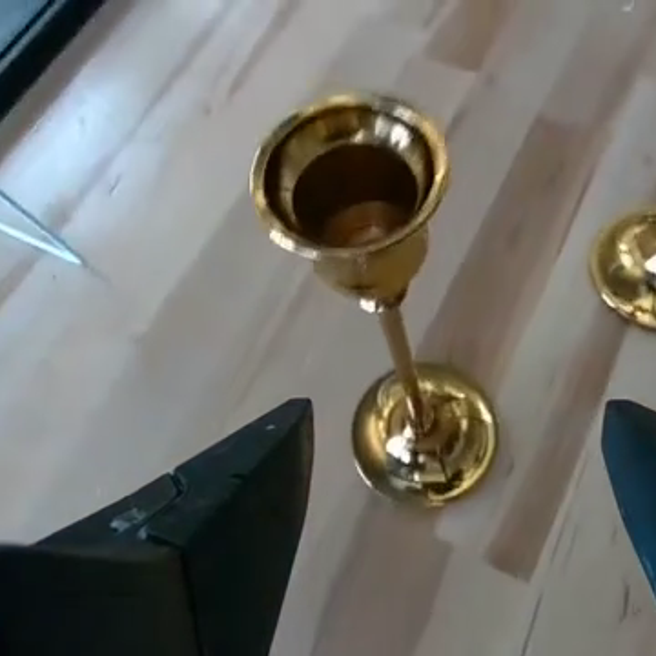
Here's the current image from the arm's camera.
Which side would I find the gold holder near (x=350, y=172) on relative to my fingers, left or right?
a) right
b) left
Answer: b
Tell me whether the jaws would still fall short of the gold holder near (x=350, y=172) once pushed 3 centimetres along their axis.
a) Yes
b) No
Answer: b
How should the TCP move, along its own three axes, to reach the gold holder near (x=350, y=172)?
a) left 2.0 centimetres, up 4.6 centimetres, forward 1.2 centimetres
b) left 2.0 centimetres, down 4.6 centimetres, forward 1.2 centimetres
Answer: a
